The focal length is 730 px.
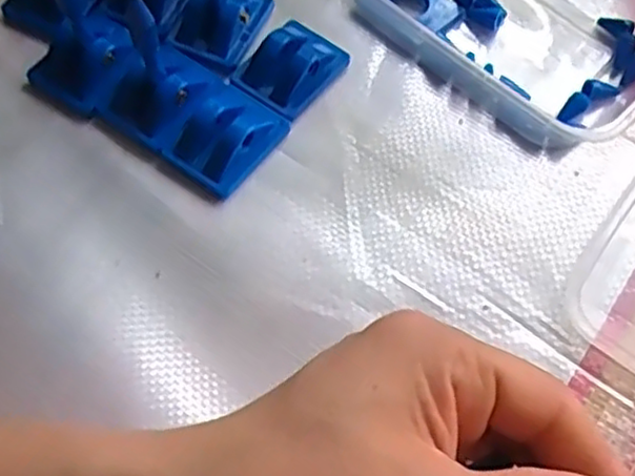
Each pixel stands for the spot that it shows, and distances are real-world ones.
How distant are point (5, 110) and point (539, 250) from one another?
22.6 cm

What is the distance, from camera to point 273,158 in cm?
30.7

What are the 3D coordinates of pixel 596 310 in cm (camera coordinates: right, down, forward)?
(10.6, 2.7, 27.3)

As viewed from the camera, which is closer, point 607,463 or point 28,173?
point 607,463

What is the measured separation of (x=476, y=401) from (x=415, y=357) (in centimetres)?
2.1

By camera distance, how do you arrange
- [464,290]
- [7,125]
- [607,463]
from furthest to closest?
1. [7,125]
2. [464,290]
3. [607,463]

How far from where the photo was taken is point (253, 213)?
292 millimetres

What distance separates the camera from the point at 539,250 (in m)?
0.285

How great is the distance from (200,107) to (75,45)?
0.061 metres

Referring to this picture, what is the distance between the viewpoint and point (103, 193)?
29.6 centimetres

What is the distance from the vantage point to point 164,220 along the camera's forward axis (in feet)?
0.947

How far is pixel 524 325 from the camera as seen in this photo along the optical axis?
270 millimetres

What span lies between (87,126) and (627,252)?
0.225 meters

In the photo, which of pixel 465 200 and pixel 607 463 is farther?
pixel 465 200

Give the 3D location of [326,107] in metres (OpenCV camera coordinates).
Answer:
(0.004, -0.057, 0.321)

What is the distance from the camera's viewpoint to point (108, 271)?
0.279 m

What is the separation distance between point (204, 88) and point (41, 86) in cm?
7.1

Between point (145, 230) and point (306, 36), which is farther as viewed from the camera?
point (306, 36)

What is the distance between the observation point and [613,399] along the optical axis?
25.7 cm

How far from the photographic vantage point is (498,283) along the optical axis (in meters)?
0.278

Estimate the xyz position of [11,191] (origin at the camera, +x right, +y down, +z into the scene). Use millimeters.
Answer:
(-120, -18, 293)

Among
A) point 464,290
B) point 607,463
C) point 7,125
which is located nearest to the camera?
point 607,463

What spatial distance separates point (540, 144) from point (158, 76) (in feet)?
0.535
